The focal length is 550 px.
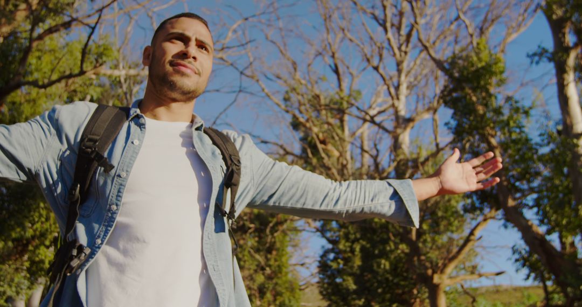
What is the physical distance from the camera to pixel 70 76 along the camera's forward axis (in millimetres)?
8125

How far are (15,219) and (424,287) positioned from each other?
388 inches

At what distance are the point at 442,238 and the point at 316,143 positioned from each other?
466 cm

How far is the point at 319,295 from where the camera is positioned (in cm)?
1773

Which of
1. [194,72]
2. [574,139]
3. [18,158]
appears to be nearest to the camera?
[18,158]

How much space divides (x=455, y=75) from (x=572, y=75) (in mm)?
2133

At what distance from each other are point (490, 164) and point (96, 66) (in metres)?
7.75

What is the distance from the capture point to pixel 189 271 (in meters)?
1.88

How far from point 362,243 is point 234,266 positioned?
1363 cm

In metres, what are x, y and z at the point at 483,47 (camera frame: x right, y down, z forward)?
(3.73, -2.05, 10.75)

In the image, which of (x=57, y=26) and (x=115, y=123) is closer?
(x=115, y=123)

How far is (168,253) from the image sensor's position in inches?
72.5

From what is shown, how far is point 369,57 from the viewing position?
15758 mm

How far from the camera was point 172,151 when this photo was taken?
2070 millimetres

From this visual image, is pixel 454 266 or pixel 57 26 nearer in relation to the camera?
pixel 57 26

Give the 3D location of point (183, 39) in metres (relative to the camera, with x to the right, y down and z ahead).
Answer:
(-0.45, -0.48, 2.30)

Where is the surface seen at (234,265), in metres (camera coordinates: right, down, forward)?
(-0.21, 0.43, 2.11)

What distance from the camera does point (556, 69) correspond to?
9.93 meters

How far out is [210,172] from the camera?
2062 millimetres

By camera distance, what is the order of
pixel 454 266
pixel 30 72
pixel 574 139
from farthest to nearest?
pixel 454 266 → pixel 30 72 → pixel 574 139

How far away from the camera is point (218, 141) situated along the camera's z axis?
2.22 metres

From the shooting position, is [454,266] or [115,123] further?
[454,266]

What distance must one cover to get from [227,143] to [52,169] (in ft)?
2.19
